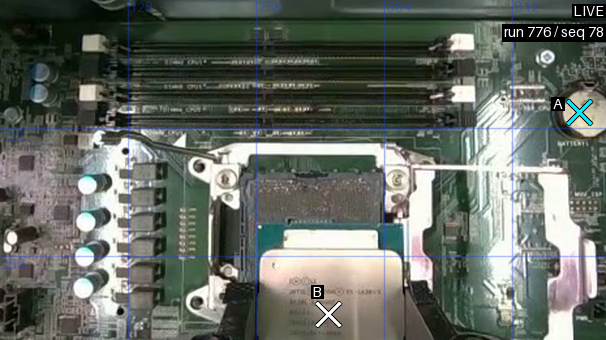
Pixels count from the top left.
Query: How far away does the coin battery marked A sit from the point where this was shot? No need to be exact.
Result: About 21 centimetres from the camera.
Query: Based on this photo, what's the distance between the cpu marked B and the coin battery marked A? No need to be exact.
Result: Around 13 centimetres, point to point.
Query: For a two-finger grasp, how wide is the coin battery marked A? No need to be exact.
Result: About 2 centimetres, judging by the image.
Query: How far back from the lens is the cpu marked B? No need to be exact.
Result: Looks like 15 centimetres.
